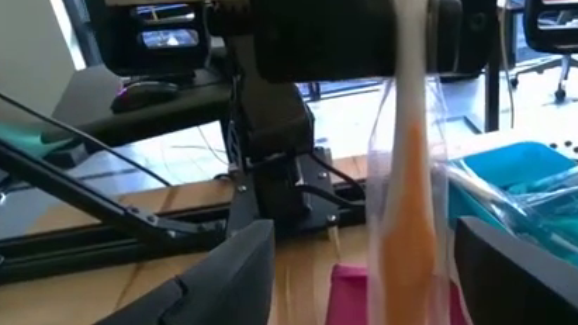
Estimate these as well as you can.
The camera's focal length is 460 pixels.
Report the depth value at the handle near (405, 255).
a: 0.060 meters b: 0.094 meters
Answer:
b
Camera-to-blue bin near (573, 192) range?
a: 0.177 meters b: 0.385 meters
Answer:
b
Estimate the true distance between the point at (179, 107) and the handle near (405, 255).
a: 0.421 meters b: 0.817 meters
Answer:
b
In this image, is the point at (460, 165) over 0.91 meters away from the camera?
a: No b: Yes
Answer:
a
